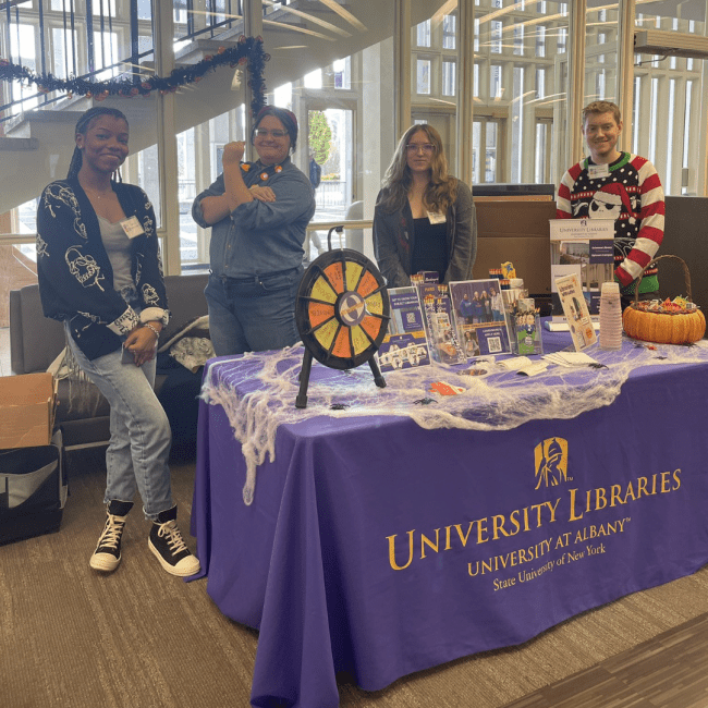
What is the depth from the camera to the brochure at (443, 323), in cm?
235.2
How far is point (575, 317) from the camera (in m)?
2.455
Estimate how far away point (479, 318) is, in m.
2.395
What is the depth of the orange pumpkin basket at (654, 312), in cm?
257.4
